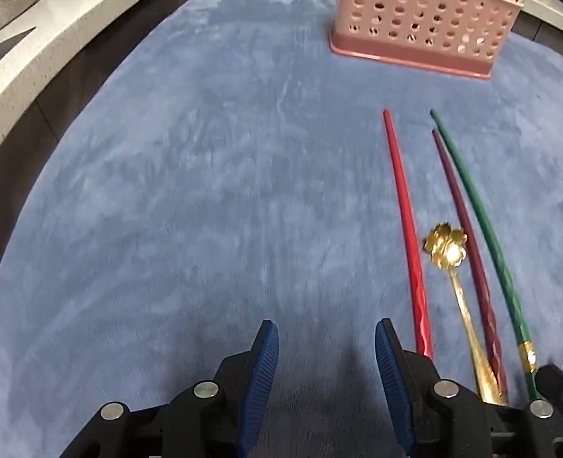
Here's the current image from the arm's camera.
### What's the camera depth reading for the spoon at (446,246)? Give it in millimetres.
Approx. 172 millimeters

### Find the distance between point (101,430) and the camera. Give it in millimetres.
Approx. 61 millimeters

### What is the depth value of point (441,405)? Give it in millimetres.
Approx. 65 millimeters

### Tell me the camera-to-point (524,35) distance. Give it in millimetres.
Approx. 514 millimeters

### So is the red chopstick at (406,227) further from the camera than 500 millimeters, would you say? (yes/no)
No

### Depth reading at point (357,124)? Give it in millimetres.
Approx. 237 millimeters

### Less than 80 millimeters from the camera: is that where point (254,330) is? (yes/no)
No

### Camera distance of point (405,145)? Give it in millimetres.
Approx. 226 millimeters

